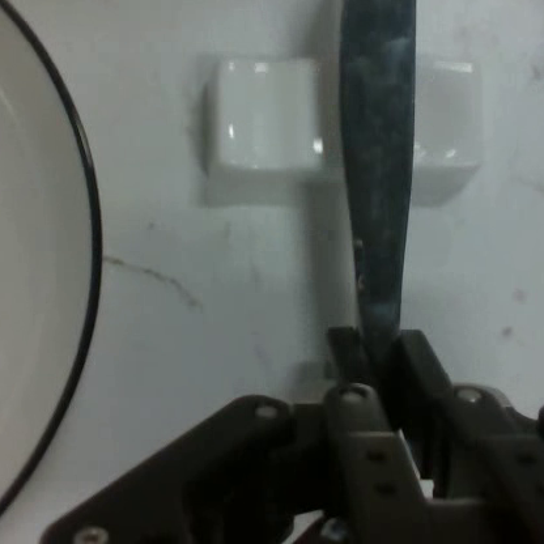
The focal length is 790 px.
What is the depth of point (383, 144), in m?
0.175
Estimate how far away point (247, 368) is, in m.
0.208
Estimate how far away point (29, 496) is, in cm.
19.8
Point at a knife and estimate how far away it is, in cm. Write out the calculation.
Pixel: (378, 151)
Endpoints: (342, 128), (414, 129)
Span in the image = sqrt((414 - 342)^2 + (129 - 128)^2) = 72 px
Physical span: about 1.6 cm
Distance = focal length * physical span / span in the image = 790 * 1.6 / 72 = 17.6 cm
